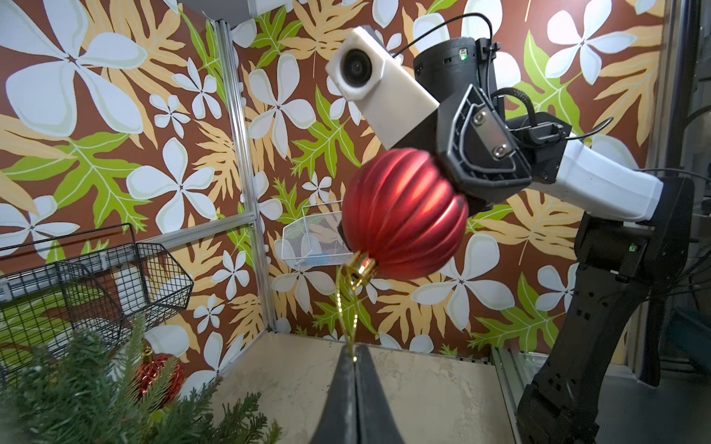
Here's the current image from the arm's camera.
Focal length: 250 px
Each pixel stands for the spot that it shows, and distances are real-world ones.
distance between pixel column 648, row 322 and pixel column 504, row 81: 571 millimeters
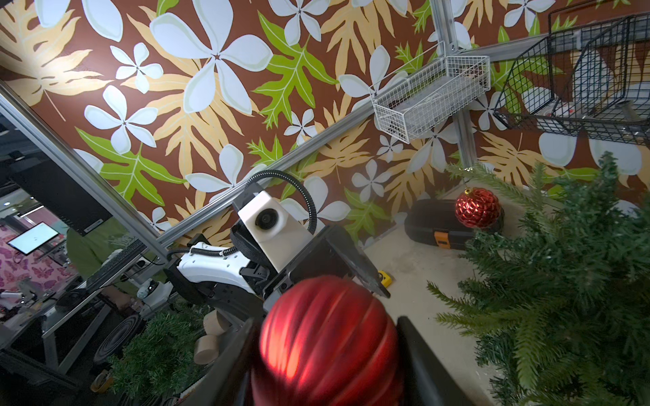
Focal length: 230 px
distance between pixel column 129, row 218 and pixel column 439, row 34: 1004 millimeters
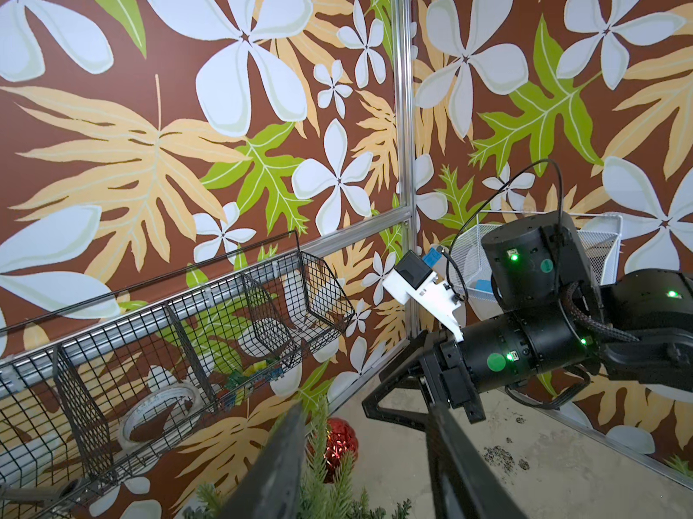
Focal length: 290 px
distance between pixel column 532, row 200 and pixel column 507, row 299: 418 millimeters
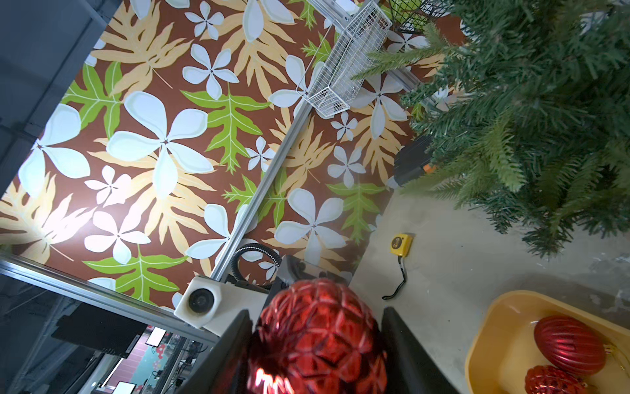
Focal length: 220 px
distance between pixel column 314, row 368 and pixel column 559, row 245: 256 millimeters
